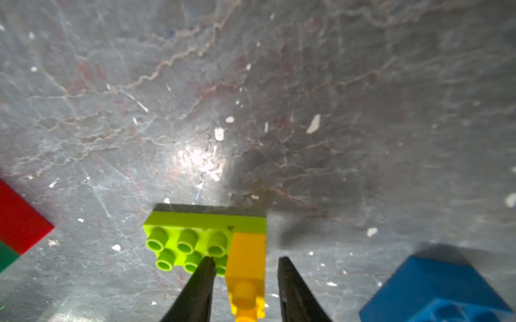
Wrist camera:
Q: Operator question: how far should I jog the arm left/right and up/down to center on the lime-green brick at x=185, y=237, in cm? Leave out the unit. Count right and down as positive.
A: -3.2, -1.6
Q: Sideways adjustment for the blue brick at x=432, y=291, in cm? Leave out the unit. Count right as positive.
A: 8.2
